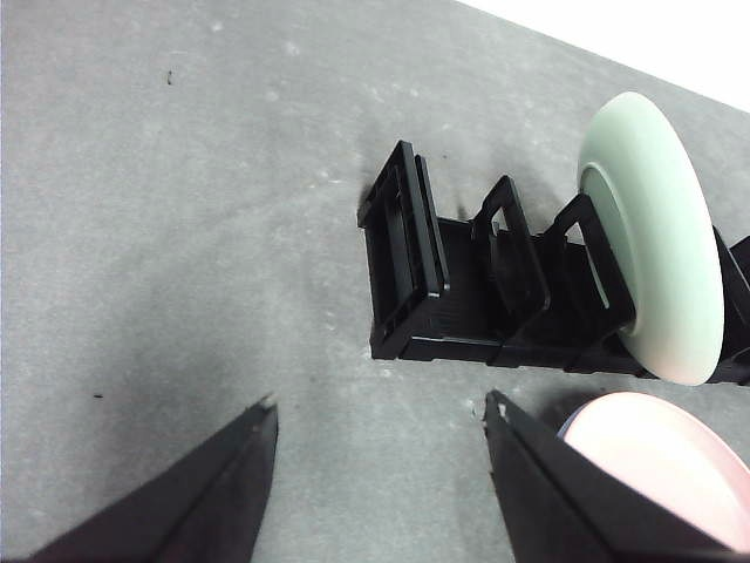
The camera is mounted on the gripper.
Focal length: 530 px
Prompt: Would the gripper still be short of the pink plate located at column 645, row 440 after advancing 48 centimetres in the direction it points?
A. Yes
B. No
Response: B

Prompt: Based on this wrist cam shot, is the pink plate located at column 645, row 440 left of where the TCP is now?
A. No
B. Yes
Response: A

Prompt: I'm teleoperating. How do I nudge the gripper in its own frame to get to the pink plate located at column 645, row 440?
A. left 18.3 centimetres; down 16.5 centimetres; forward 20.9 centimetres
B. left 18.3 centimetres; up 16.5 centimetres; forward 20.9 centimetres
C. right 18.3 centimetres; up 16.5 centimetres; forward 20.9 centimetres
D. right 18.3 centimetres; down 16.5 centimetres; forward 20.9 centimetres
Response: D

